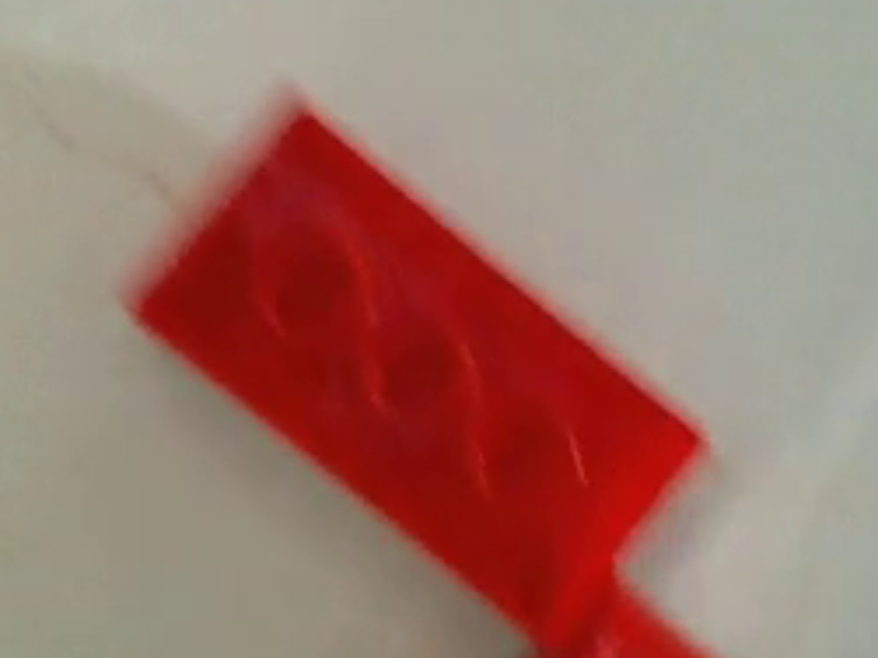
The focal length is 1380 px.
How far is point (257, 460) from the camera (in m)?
0.179
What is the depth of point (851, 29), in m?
0.189
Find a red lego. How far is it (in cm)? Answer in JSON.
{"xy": [369, 334], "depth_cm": 15.9}
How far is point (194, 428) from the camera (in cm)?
17.9
